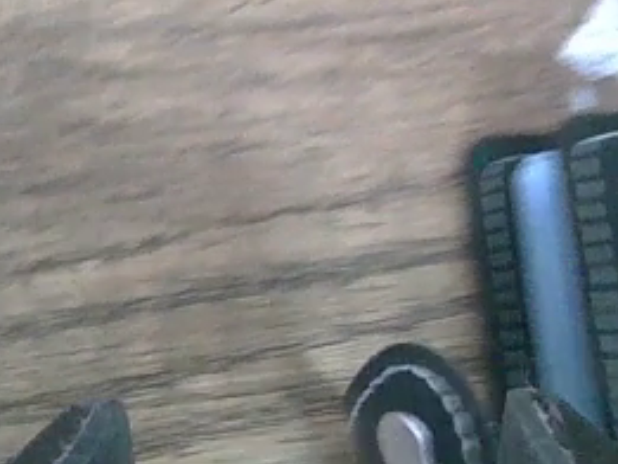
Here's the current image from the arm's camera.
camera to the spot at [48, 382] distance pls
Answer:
132 mm
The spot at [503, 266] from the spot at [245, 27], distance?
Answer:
54 mm
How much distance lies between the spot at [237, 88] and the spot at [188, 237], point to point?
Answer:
24 mm
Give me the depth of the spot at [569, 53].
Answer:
153 mm
